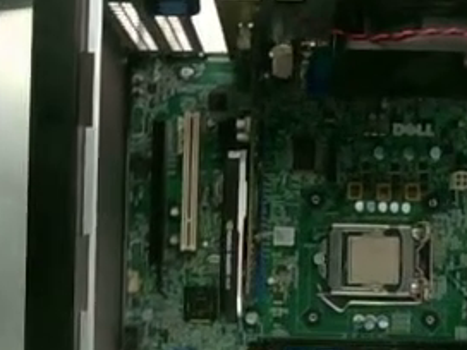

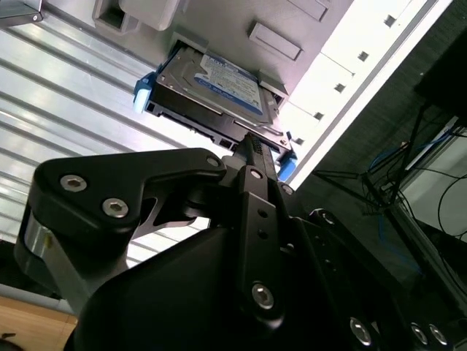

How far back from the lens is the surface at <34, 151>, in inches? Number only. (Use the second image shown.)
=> 14.7
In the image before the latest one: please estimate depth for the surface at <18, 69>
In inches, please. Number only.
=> 18.6
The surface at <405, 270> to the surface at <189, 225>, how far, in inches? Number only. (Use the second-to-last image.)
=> 5.4
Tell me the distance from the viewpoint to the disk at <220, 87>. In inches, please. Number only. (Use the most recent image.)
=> 8.7
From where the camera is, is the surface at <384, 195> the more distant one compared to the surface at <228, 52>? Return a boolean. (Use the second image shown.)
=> true
